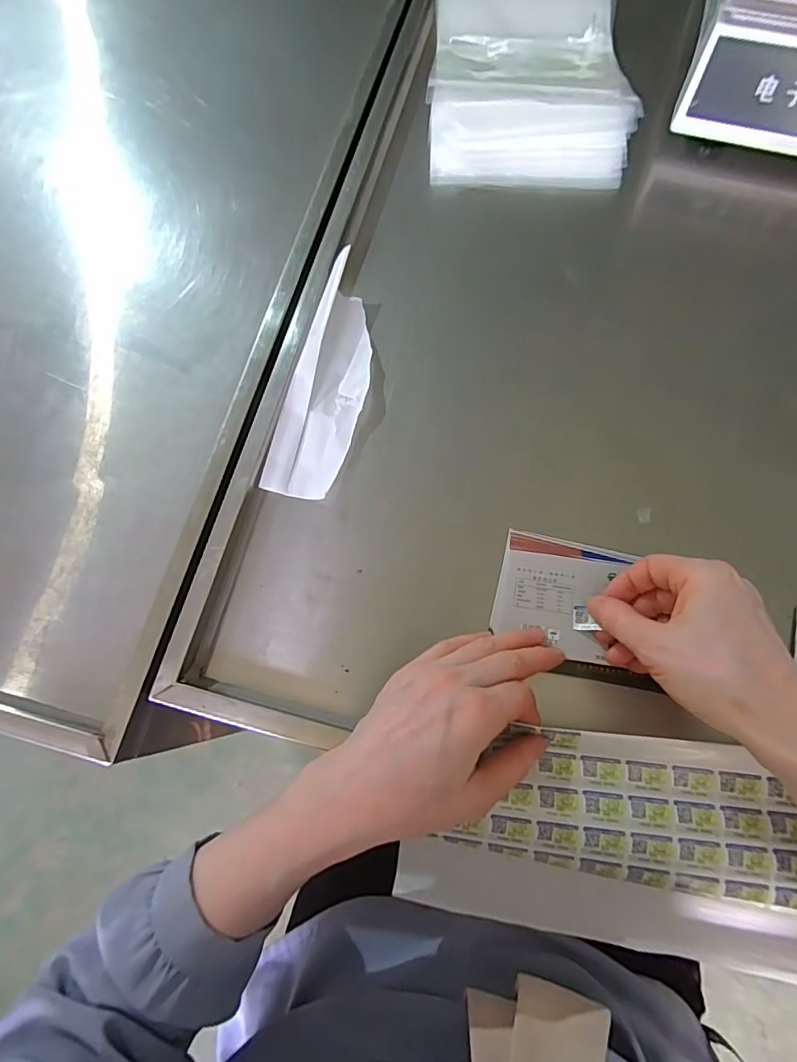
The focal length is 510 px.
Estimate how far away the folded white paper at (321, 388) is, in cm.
41.6
